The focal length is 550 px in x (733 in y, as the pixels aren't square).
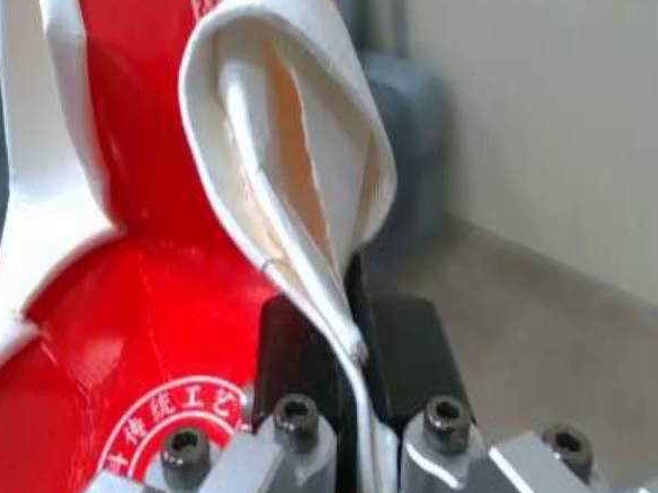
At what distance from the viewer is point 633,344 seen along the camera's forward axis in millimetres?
947

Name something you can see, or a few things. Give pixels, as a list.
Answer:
- cup (290, 171)

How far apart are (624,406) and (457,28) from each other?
604 millimetres

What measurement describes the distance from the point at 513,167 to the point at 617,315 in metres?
0.296

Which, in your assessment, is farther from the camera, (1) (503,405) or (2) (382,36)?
(2) (382,36)

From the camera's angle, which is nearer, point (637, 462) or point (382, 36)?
point (637, 462)

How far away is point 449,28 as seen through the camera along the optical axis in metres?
1.125

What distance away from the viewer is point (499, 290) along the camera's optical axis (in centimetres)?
110.7

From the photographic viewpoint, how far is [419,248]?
121.1 centimetres

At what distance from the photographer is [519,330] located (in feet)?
3.361

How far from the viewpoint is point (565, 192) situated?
3.553ft

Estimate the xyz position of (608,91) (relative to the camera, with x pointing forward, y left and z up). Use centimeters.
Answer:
(94.4, -46.1, 19.3)

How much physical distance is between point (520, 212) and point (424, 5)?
382 millimetres

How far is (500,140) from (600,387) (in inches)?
16.65

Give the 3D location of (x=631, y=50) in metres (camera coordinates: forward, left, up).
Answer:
(0.888, -0.469, 0.228)

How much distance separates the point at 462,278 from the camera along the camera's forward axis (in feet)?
3.771

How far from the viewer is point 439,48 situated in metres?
1.167
